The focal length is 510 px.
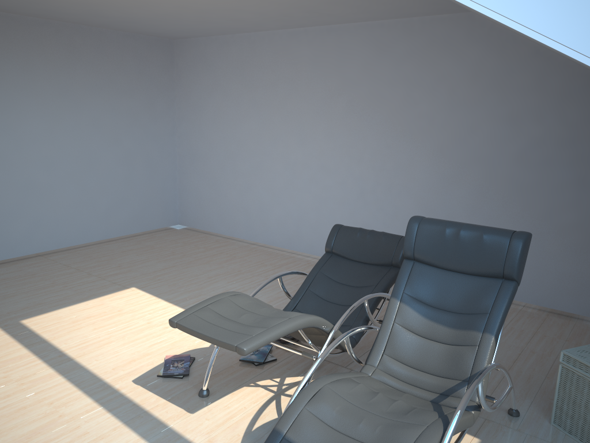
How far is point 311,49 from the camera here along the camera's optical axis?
6367 mm

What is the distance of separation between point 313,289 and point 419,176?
234 centimetres

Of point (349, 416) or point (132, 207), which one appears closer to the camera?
point (349, 416)

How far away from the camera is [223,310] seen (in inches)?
125

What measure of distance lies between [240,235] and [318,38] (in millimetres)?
2991

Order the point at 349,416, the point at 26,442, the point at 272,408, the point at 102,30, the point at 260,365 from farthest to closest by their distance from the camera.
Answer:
the point at 102,30, the point at 260,365, the point at 272,408, the point at 26,442, the point at 349,416

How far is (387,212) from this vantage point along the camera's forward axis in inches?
239

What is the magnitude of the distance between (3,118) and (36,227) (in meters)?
1.39

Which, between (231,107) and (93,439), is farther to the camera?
(231,107)

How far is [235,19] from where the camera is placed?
5962mm

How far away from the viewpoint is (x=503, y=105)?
511 cm

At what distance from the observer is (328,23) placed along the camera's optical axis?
19.9 ft

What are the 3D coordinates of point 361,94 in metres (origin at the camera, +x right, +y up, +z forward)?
(0.79, 1.50, 6.05)

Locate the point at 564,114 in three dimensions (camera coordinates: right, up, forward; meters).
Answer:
(2.54, 1.00, 4.80)

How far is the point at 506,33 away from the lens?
500cm

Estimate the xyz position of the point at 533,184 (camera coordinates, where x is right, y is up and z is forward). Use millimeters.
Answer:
(2361, 368, 5063)

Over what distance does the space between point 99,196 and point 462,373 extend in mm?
5829

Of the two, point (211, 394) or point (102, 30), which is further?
point (102, 30)

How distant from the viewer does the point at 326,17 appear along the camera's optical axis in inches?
222

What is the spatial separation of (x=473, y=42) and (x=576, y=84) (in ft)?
3.52

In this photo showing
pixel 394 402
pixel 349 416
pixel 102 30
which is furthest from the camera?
pixel 102 30

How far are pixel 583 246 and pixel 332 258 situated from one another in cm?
250

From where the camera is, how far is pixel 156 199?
7.99 m
